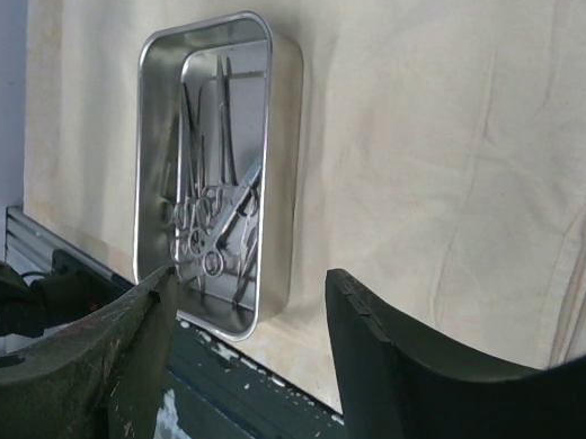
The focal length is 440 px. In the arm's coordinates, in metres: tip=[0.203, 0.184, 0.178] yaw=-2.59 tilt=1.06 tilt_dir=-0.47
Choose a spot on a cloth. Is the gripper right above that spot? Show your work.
Cloth: at (460, 155)
Going straight down, the gripper lands at: (434, 234)
Gap right in the image ≈ 0.015 m
Gap up in the image ≈ 0.047 m
Image right, in the arm's axes = (cos(yaw), sin(yaw)) = (cos(-2.59), sin(-2.59)) = (-0.852, -0.524)
Image up, in the arm's axes = (-sin(yaw), cos(yaw)) = (0.524, -0.852)
Move = gap right × image right + gap up × image up = 0.015 × (-0.852, -0.524) + 0.047 × (0.524, -0.852) = (0.012, -0.048) m
Target = tip + move = (0.203, 0.184) + (0.012, -0.048) = (0.215, 0.136) m
Length of the move = √(0.012² + (-0.048)²) = 0.049 m
Lined up (within 0.02 m)? 0.049 ≥ 0.02, so no
